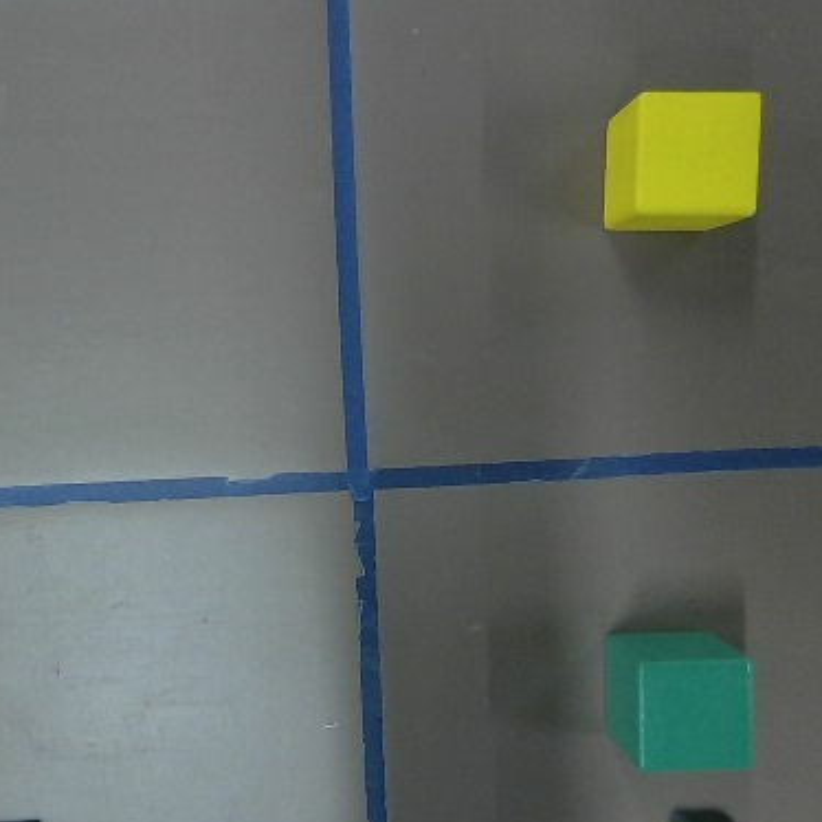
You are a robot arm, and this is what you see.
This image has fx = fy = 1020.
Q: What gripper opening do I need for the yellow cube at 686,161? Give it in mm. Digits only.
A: 63
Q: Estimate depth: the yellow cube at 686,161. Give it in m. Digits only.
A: 0.418
